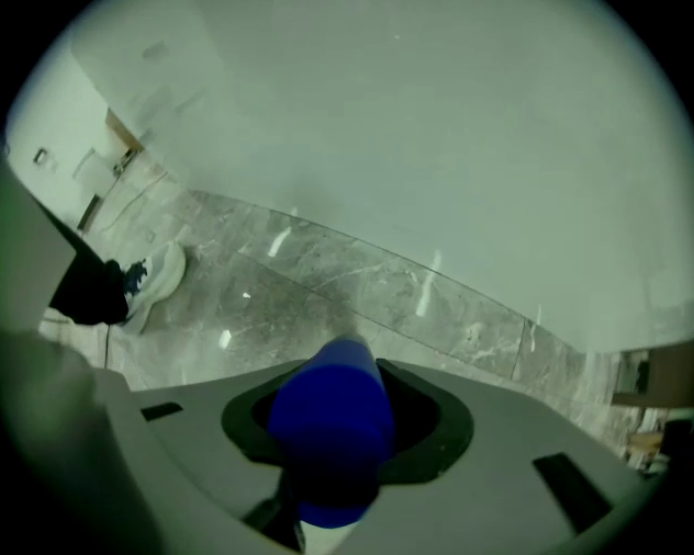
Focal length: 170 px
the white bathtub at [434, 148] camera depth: 95 mm
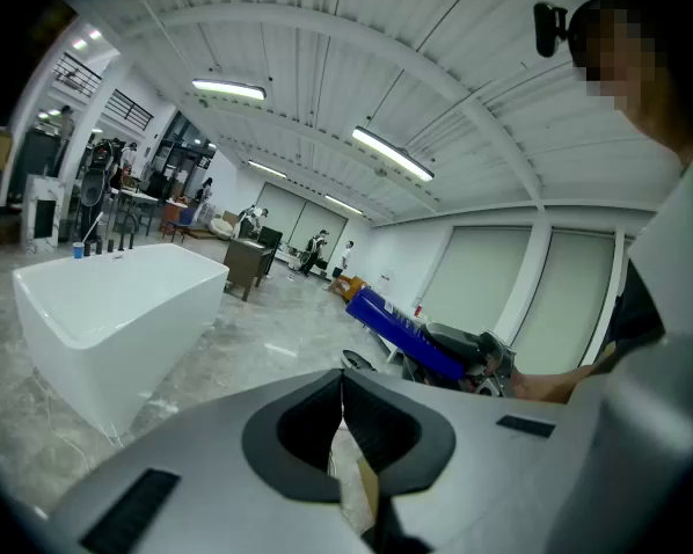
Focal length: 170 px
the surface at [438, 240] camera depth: 3205 mm
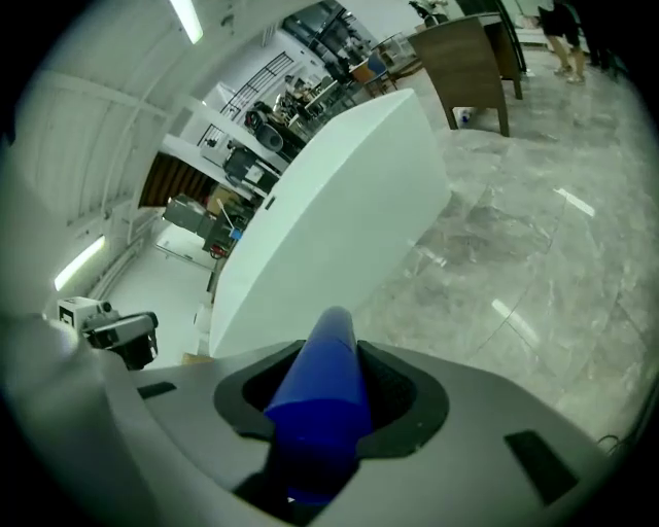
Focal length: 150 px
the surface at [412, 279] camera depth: 694 mm
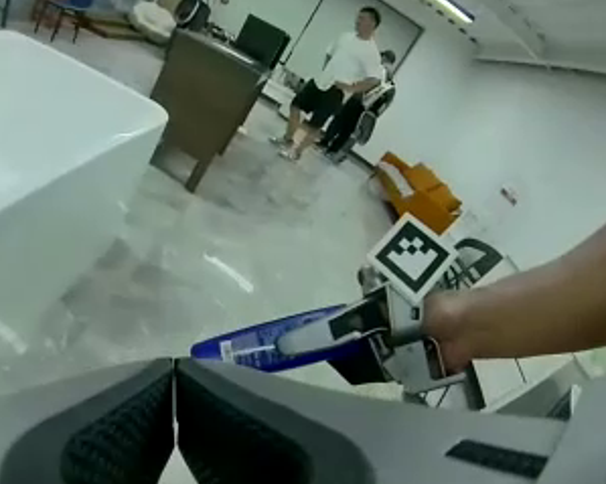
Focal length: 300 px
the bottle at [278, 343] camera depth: 313 mm
